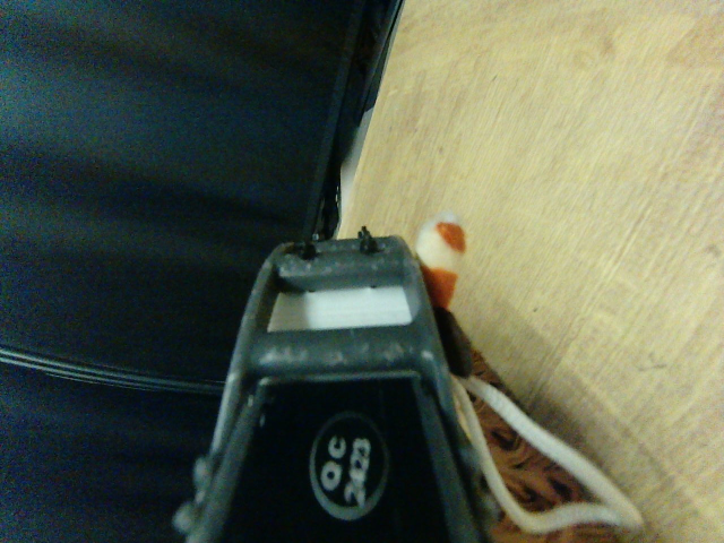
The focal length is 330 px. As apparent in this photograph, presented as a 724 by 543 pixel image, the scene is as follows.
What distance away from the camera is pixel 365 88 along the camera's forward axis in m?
0.480
